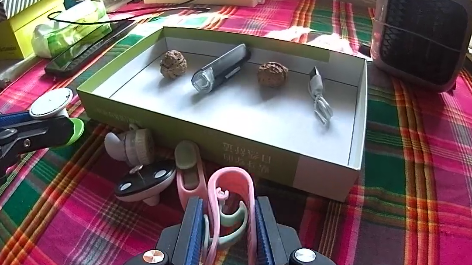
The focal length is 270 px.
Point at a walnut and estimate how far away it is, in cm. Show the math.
Location: (271, 73)
Endpoints: (257, 71), (287, 78)
Size in pixels = √((287 − 257)² + (78 − 71)²) = 31 px
Actual size ≈ 2.8 cm
Distance from the camera = focal length × actual size / size in pixels = 270 × 2.8 / 31 = 24.4 cm
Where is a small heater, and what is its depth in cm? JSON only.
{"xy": [424, 12], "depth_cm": 19.8}
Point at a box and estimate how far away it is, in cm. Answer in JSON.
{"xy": [264, 130], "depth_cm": 21.9}
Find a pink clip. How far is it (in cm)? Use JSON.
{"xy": [232, 180], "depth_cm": 12.7}
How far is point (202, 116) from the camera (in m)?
0.237
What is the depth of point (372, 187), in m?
0.173
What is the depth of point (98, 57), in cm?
34.8
